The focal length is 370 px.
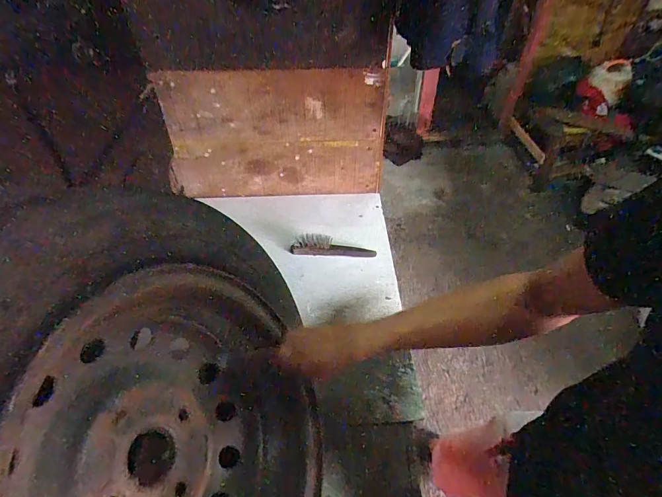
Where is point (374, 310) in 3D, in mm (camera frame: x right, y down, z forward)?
(95, 134, 799)

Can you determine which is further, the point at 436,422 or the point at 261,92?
the point at 436,422

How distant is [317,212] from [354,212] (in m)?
0.102

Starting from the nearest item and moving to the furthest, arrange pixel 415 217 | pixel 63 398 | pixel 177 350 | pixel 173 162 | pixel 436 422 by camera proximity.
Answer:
pixel 63 398
pixel 177 350
pixel 173 162
pixel 436 422
pixel 415 217

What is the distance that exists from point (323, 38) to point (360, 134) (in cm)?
23.2

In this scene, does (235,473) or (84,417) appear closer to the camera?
(84,417)

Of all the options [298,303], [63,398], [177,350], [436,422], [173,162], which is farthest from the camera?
[436,422]

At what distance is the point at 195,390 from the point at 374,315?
399 mm

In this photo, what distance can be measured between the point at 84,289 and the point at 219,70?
572 millimetres

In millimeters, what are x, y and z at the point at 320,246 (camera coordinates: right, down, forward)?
(-26, -6, 894)

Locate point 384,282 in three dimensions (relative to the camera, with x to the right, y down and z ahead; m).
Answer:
(0.124, 0.079, 0.857)

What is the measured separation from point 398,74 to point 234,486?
6.421 ft

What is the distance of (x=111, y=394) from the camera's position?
16.27 inches

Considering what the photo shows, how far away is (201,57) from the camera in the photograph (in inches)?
32.13

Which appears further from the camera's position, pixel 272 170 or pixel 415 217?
pixel 415 217

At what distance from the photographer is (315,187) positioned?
103.9cm

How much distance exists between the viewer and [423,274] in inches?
68.24

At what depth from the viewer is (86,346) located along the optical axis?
0.412m

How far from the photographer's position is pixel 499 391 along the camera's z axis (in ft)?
4.329

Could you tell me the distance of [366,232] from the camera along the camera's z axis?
3.160 ft

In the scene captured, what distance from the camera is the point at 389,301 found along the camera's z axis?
815mm

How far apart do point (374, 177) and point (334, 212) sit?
15.3 centimetres

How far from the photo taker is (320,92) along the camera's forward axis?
2.784 ft
